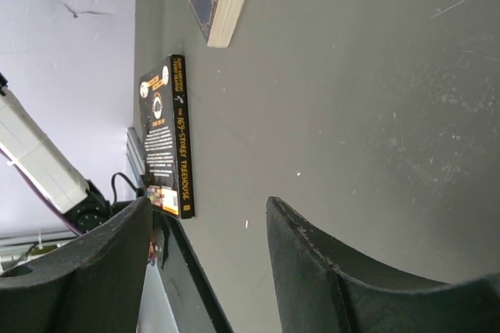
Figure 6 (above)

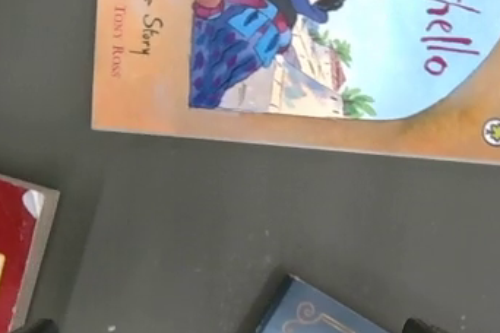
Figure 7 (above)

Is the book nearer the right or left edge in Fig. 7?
right
